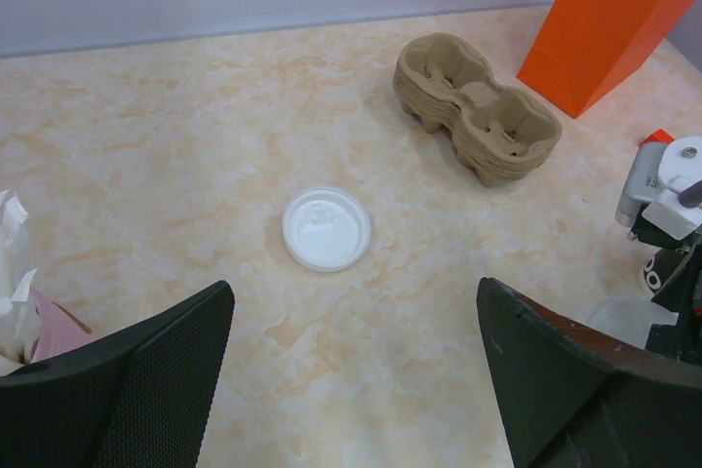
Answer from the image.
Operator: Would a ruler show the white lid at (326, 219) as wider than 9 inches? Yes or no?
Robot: No
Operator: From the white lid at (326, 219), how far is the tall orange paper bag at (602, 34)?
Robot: 16.5 inches
